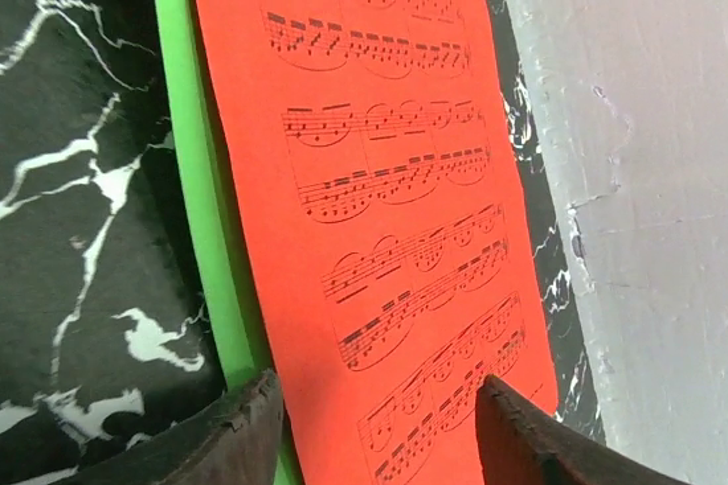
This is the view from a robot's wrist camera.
**fingers to the red score sheet seen at <356, 77> how far
A) 107 millimetres
B) 319 millimetres
C) 184 millimetres**
A) 107 millimetres

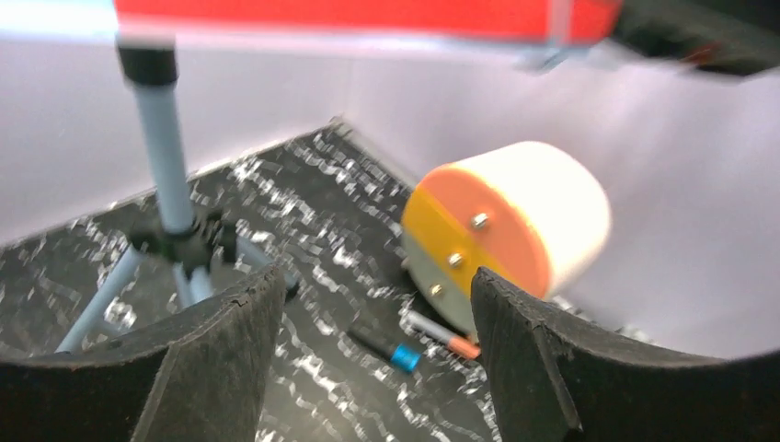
**fingers to the red score sheet seen at <508, 20> how far
A) 29 millimetres
B) 60 millimetres
C) 122 millimetres**
C) 122 millimetres

